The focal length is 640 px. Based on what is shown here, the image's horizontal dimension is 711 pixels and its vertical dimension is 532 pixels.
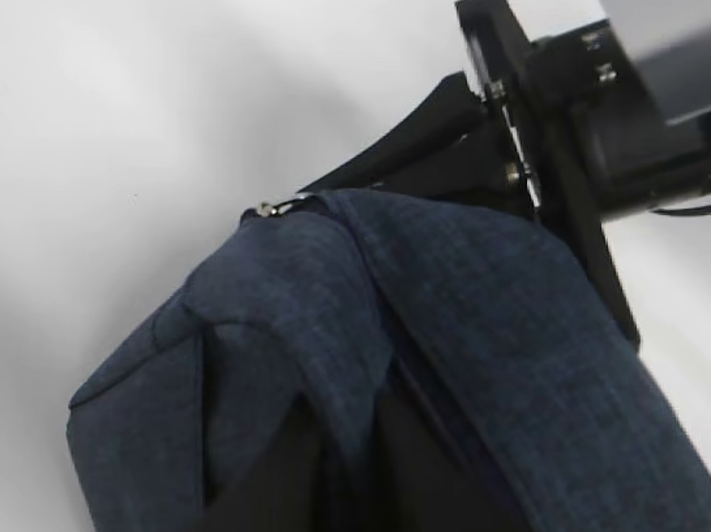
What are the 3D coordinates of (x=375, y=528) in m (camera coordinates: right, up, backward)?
(0.003, -0.042, -0.103)

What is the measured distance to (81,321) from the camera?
30.6 cm

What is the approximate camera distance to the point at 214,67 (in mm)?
362

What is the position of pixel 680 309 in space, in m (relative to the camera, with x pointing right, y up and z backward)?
(0.188, -0.025, -0.381)

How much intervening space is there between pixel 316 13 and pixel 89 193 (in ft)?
0.562

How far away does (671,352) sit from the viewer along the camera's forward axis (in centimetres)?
36.9

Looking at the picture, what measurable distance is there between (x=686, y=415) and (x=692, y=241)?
108 mm

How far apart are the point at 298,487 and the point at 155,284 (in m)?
0.250

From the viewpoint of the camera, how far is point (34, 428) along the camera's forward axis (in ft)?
0.947

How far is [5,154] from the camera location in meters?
0.321

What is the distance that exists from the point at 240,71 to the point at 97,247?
12.9cm

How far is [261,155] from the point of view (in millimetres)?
355

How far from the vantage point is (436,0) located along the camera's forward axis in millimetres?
411

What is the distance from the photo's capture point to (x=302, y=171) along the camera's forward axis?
356 mm

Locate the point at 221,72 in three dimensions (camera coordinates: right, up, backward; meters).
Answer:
(-0.076, 0.110, -0.362)

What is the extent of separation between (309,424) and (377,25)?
338 millimetres

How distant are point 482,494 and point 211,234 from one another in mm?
268

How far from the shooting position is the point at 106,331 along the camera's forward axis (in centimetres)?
30.6
